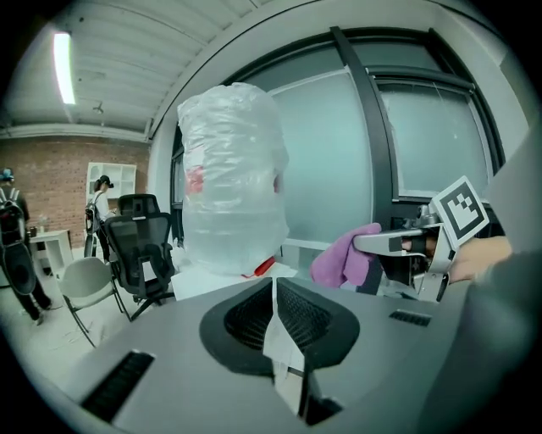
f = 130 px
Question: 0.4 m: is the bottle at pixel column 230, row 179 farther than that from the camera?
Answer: No

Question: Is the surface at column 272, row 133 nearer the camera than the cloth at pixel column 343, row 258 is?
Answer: No

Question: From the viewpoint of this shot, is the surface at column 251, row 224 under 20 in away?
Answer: Yes

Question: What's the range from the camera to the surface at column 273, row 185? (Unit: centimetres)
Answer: 28.5 cm from the camera.

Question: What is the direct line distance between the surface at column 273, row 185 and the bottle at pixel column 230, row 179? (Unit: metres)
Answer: About 0.103 m apart.

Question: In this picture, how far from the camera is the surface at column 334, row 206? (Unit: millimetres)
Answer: 691 mm.

